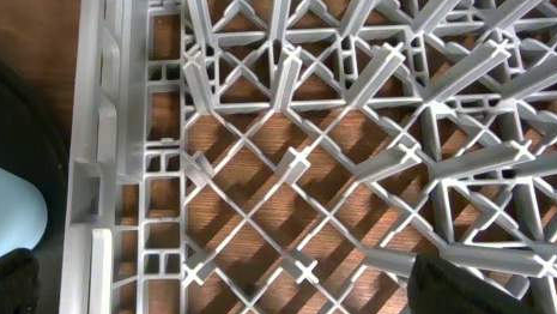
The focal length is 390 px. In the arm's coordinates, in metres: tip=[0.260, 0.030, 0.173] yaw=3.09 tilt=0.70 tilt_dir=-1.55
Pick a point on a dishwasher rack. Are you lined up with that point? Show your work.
Dishwasher rack: at (345, 94)
Spot straight below the gripper: (237, 247)
Gap right in the picture ≈ 0.076 m
Gap up in the picture ≈ 0.105 m
Picture right, in the arm's axes = (cos(yaw), sin(yaw)) = (cos(3.09), sin(3.09)) = (-0.999, 0.052)
Picture up, in the arm's axes = (-sin(yaw), cos(yaw)) = (-0.052, -0.999)
Move = gap right * picture right + gap up * picture up = 0.076 * (-0.999, 0.052) + 0.105 * (-0.052, -0.999) = (-0.081, -0.101) m
Goal = tip + move = (0.260, 0.030) + (-0.081, -0.101) = (0.179, -0.071) m
Length of the move = sqrt((-0.081)^2 + (-0.101)^2) = 0.129 m
Lined up (within 0.02 m)? 0.129 >= 0.02, so no
